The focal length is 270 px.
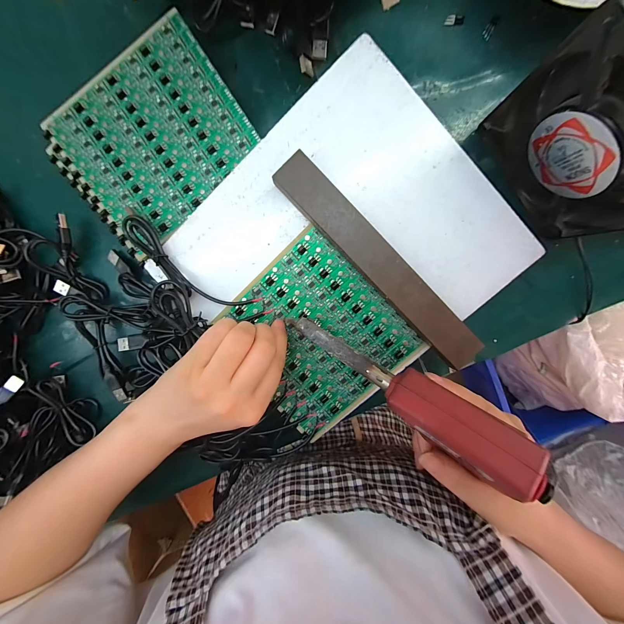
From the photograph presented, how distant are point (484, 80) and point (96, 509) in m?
0.472

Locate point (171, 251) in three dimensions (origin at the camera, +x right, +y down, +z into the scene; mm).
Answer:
(-122, -53, 238)

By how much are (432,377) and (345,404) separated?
0.307ft

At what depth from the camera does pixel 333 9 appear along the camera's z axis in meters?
0.230

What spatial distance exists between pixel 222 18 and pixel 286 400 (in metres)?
0.336

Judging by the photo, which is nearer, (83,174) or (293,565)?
(293,565)

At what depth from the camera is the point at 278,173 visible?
208 millimetres

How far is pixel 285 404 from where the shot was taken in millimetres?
250

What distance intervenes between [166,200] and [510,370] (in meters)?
0.985

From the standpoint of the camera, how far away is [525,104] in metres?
0.207

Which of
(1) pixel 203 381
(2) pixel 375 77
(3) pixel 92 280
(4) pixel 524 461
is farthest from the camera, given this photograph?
(3) pixel 92 280

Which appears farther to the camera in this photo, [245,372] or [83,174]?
[83,174]

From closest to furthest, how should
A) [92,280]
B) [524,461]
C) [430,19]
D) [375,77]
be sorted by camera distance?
1. [524,461]
2. [375,77]
3. [430,19]
4. [92,280]

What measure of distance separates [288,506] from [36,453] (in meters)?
0.275

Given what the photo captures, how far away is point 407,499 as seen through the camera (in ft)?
0.657

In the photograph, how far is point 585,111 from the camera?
16.2 centimetres

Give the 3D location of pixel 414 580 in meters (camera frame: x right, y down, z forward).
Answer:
(0.065, 0.170, 0.174)

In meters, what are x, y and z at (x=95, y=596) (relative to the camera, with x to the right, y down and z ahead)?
(-0.170, 0.223, 0.216)

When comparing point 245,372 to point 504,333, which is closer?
point 245,372

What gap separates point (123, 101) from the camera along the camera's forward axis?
0.785 ft

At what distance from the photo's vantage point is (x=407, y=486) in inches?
8.21

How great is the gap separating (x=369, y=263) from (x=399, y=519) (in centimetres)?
17.8

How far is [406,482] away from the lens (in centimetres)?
21.1
